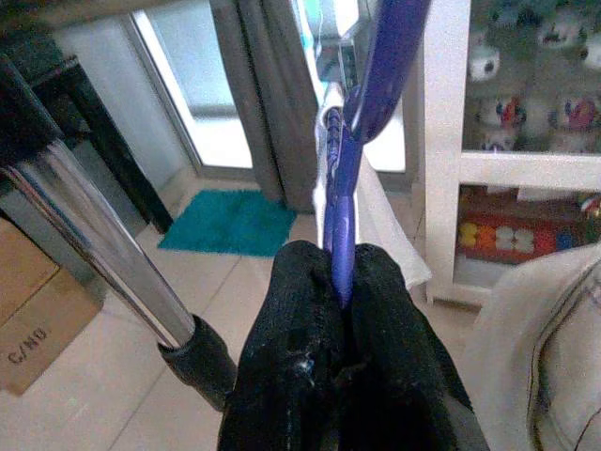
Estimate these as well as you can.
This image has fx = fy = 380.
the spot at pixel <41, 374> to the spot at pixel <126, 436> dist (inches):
17
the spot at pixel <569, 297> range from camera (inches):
8
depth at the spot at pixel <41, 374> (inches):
45
